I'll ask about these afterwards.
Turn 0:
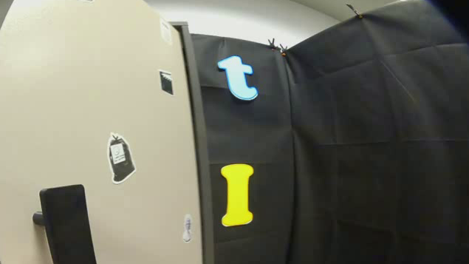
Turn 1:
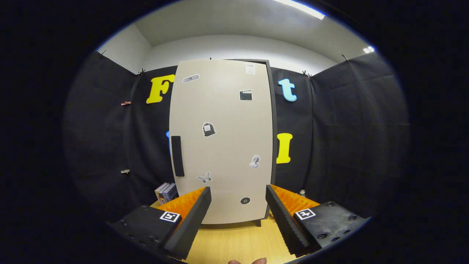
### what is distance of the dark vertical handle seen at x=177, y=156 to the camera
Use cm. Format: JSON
{"result_cm": 27.9}

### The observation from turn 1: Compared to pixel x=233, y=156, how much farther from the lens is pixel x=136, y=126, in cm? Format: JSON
{"result_cm": 40.2}

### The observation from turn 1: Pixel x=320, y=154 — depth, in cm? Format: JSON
{"result_cm": 89.2}

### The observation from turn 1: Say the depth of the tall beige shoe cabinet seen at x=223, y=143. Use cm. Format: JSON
{"result_cm": 31.8}

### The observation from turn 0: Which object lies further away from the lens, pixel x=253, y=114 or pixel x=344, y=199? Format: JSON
{"result": "pixel x=253, y=114"}

